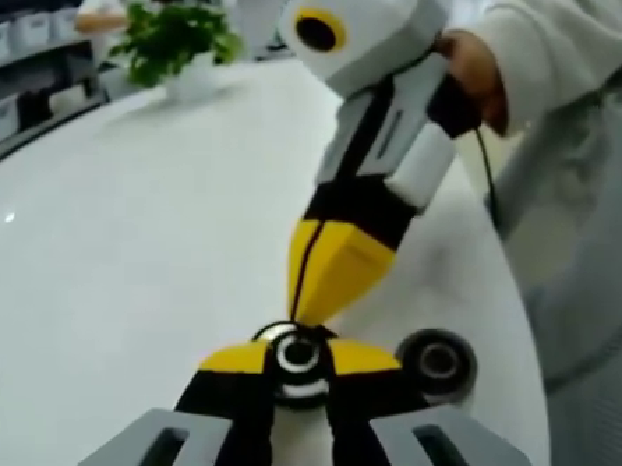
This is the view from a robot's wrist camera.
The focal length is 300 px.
Check if pixel x=158, y=89 is closer to camera than pixel x=239, y=91. (yes/no)
Answer:
No.
Check if pixel x=255, y=31 is closer to camera than pixel x=306, y=424. (yes/no)
Answer:
No.
Check if pixel x=264, y=67 is closer to camera than pixel x=60, y=67. (yes/no)
Answer:
Yes.
Q: distance between pixel x=366, y=350 and pixel x=60, y=67 in mm?
Answer:
3045 millimetres.
What depth does the camera see pixel x=366, y=350 at in mm?
Answer:
102 millimetres.
For the log: distance between pixel x=239, y=91 and pixel x=306, y=424 in mm?
Answer:
826 millimetres.
I want to know how far pixel x=158, y=89 is from pixel x=255, y=31. Give it in mm.
Answer:
3664 millimetres.
